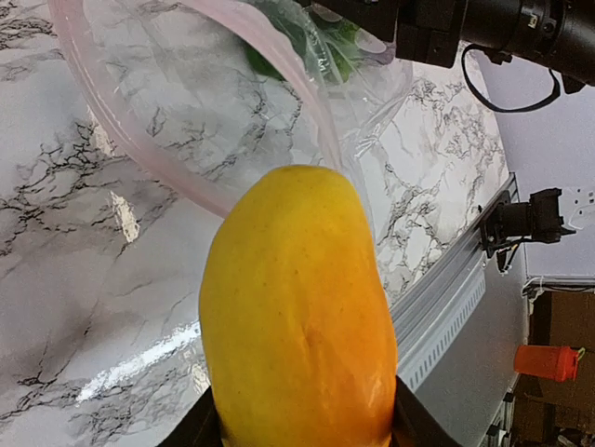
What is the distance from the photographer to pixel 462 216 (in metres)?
0.415

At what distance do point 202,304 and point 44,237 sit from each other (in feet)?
0.403

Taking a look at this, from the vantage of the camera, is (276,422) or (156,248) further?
(156,248)

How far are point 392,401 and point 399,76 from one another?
36.0 cm

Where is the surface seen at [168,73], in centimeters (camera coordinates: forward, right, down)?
(17.5, -8.8, -10.2)

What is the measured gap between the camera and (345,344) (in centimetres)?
6.8

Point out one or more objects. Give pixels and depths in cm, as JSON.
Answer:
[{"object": "pink zip strip", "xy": [177, 172], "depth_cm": 17.9}]

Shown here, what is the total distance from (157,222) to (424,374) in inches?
13.38

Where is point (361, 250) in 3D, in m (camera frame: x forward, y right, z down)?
(0.082, 0.015, 0.005)

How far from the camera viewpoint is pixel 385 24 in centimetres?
13.6

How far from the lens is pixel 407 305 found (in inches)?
12.43

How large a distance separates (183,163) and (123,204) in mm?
45

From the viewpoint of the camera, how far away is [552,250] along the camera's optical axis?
61.2cm

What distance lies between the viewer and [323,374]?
0.064 meters

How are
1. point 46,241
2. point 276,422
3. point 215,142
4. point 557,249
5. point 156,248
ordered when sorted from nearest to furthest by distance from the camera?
1. point 276,422
2. point 46,241
3. point 156,248
4. point 215,142
5. point 557,249

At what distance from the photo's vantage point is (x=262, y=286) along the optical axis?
0.071 metres

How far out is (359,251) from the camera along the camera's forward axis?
0.081m

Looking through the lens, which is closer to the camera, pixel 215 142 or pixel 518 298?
pixel 215 142
